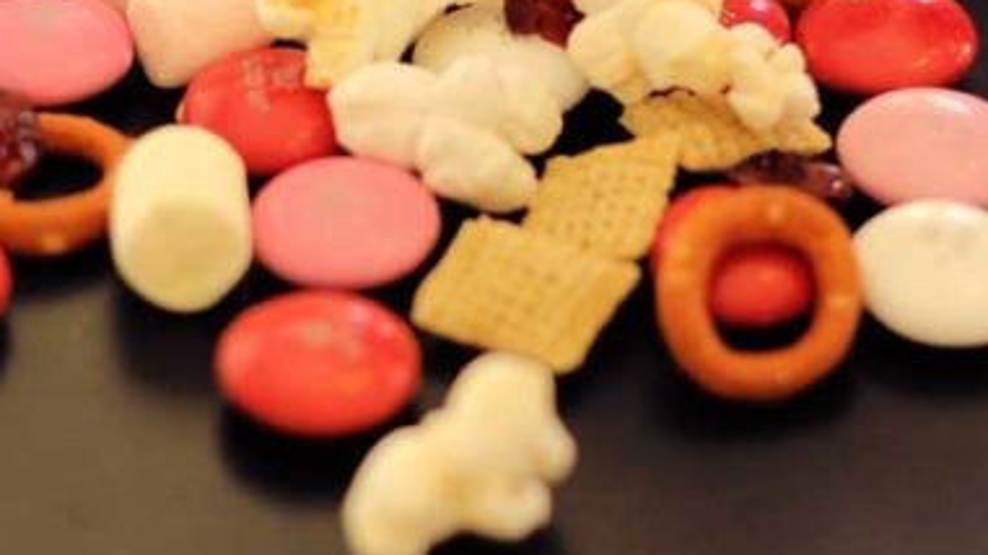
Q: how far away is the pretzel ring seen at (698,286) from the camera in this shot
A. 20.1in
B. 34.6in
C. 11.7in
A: C
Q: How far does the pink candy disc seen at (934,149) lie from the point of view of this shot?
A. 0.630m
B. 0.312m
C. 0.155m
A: B
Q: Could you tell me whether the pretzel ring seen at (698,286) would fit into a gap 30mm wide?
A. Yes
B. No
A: A
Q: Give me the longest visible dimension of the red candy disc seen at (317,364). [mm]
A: 15mm.
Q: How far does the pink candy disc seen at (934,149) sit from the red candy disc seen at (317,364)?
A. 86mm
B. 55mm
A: B
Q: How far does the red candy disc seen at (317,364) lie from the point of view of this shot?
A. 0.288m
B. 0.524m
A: A
